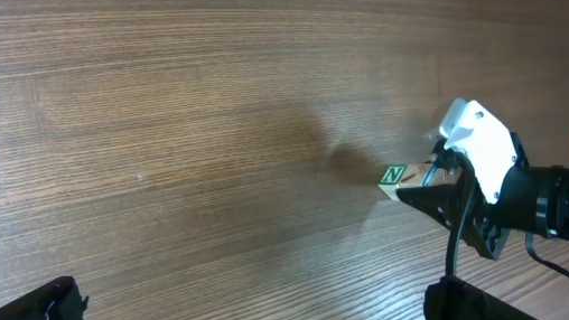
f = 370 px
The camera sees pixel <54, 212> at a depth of 10.8in.
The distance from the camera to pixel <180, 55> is 12.8in.
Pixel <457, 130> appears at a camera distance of 11.4in.
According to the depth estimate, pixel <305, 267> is 14.8in from the camera.
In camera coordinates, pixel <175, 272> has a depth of 12.4in.
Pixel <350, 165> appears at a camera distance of 16.0in.
